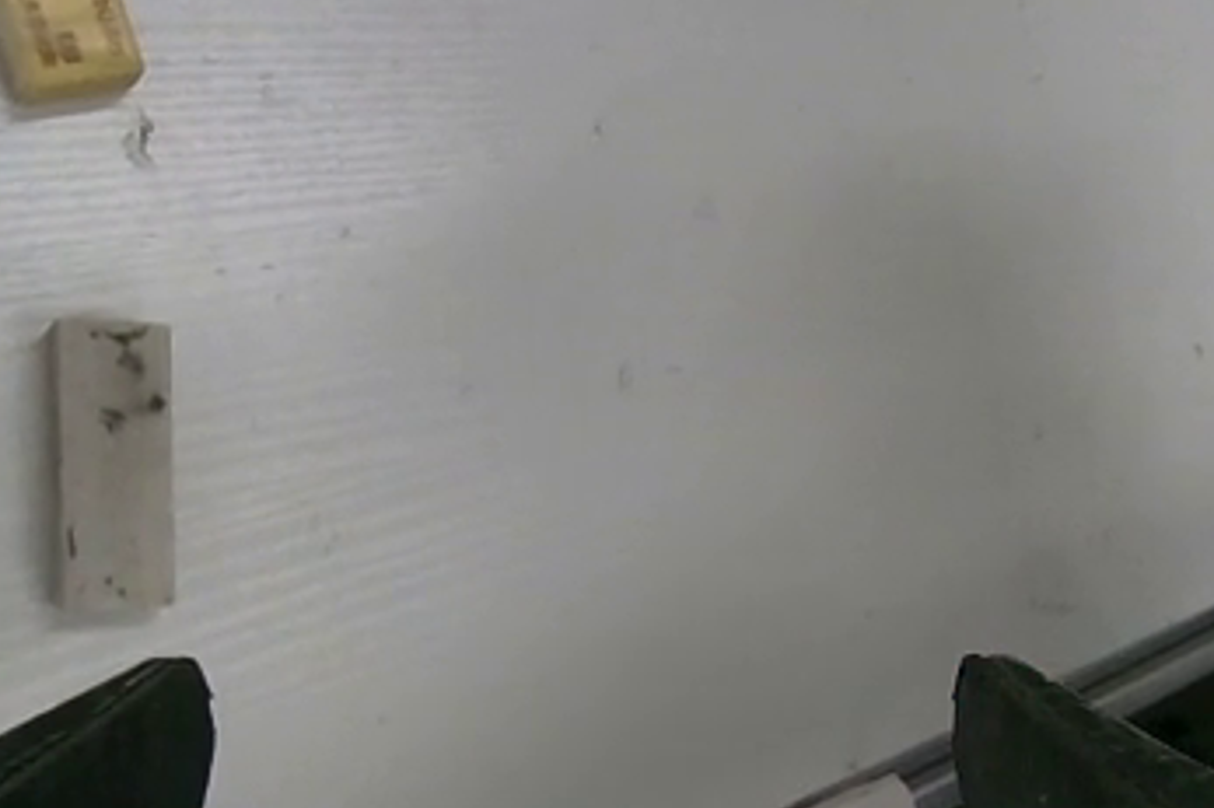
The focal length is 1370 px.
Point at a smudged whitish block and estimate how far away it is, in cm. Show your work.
Location: (113, 362)
Opposite edges: (109, 318), (117, 609)
Apparent size = sqrt((117 - 109)**2 + (609 - 318)**2) = 291 px
Physical size ~ 5.4 cm
Distance from the camera = focal length * physical size / apparent size = 1370 * 5.4 / 291 = 25.4 cm
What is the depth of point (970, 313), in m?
0.399
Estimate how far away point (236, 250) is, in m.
0.279
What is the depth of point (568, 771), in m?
0.317
